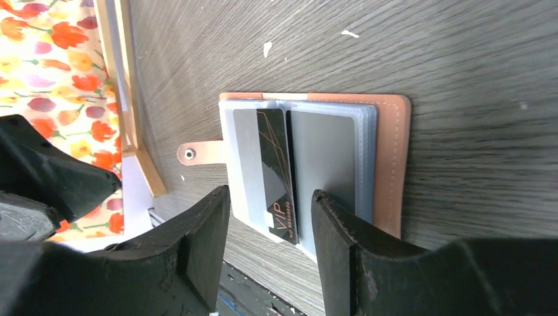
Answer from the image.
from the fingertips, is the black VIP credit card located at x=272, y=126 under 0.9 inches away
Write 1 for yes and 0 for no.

0

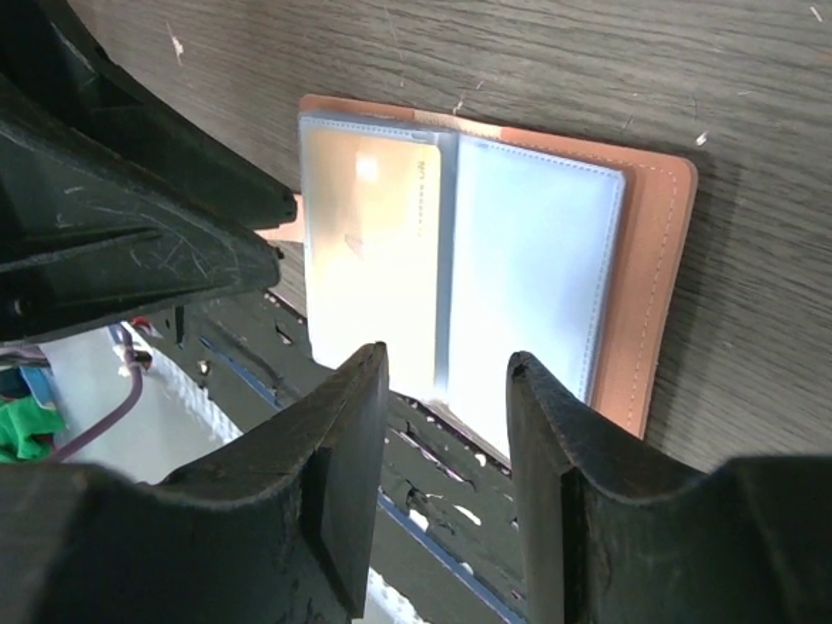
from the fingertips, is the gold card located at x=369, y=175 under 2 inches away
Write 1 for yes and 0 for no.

0

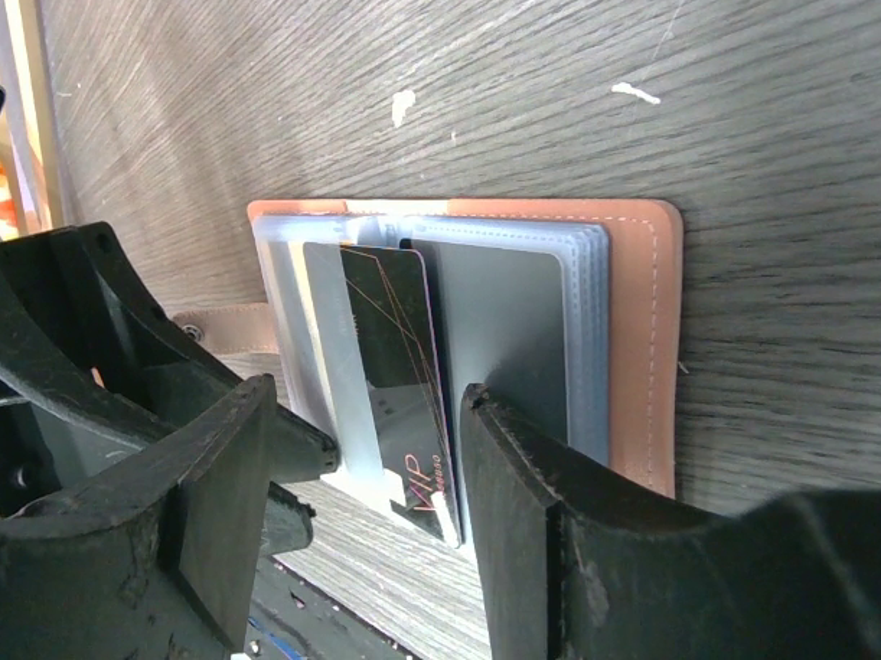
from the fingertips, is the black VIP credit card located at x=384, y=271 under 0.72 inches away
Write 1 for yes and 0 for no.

0

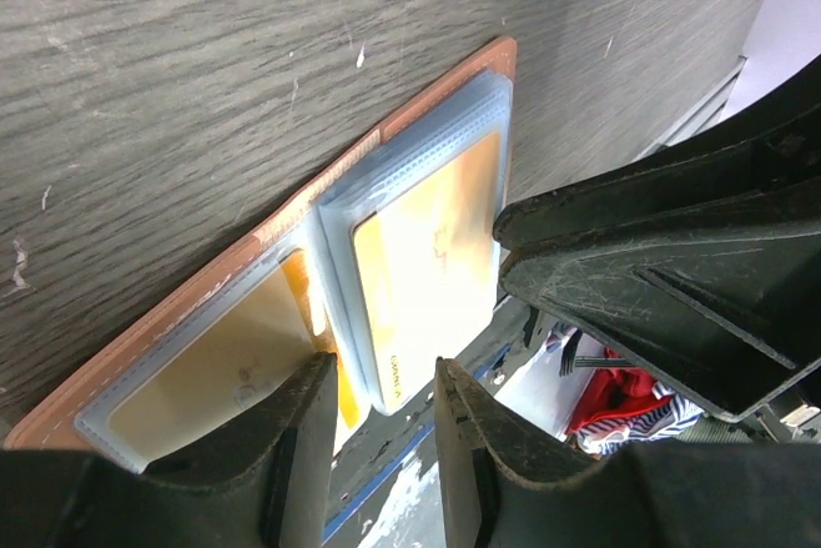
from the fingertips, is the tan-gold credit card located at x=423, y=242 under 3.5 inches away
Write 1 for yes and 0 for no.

1

